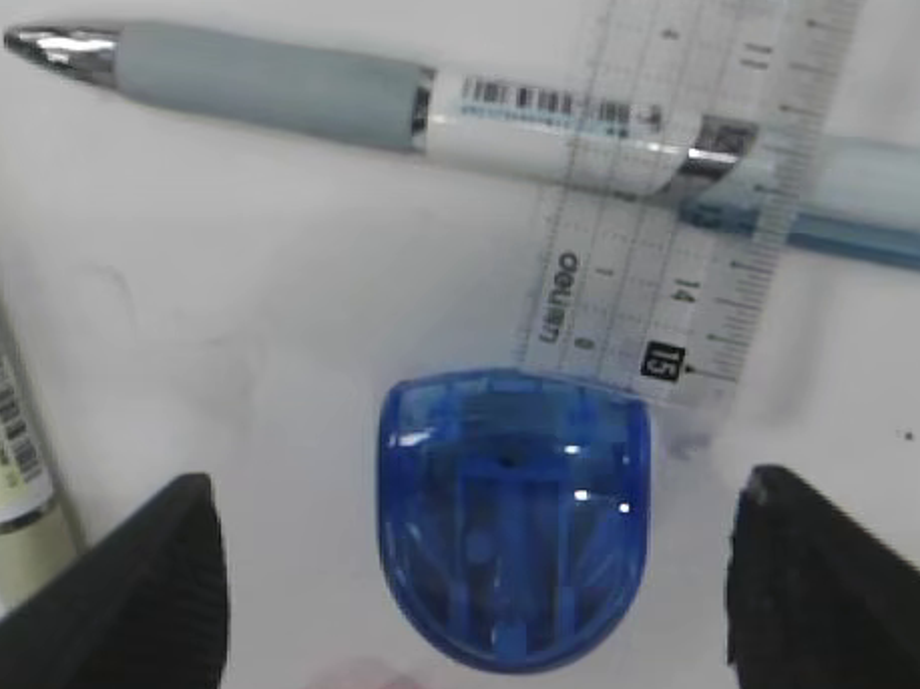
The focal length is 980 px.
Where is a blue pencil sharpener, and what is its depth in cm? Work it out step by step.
Location: (517, 517)
Opposite edges: (513, 368), (513, 673)
Span in pixels = 673 - 368 = 305 px
Physical span ≈ 4.1 cm
Depth = focal length * physical span / span in pixels = 980 * 4.1 / 305 = 13.2 cm
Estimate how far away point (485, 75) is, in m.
0.129
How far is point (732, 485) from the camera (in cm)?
14.5
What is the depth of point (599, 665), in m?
0.155
